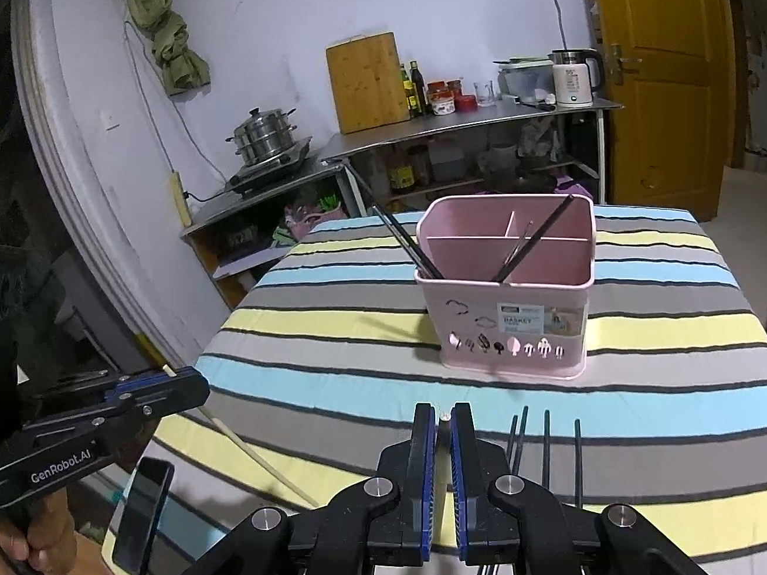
- the striped cloth near (x=318, y=371) distance to camera: 39.5 centimeters
- the pink utensil basket near (x=527, y=324) distance to camera: 29.6 centimeters
- the thin chopstick near (x=511, y=266) distance to camera: 25.3 centimeters
- the pink utensil basket near (x=527, y=324) breadth: 13.8 centimeters
- line length the thin chopstick near (x=511, y=266) to the pink utensil basket near (x=527, y=324): 6.4 centimeters
